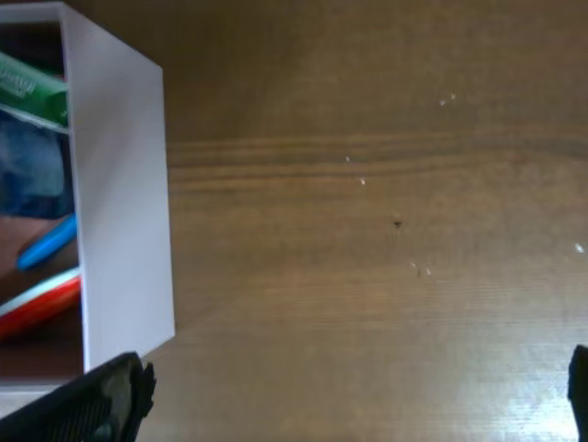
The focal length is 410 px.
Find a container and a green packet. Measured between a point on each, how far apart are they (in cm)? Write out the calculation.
Container: at (125, 190), depth ≈ 23.6 cm
Green packet: at (18, 77), depth ≈ 20.1 cm
Difference across the image ≈ 6.3 cm
Depth difference = 23.6 − 20.1 = 3.5 cm
Total distance = √(difference across the image² + depth difference²) = √(6.3² + 3.5²) = 7.2 cm
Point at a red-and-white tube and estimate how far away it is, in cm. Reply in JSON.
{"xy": [24, 310], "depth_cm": 26.8}
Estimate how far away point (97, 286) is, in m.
0.211
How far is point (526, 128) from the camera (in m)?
0.270
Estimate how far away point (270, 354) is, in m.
0.291
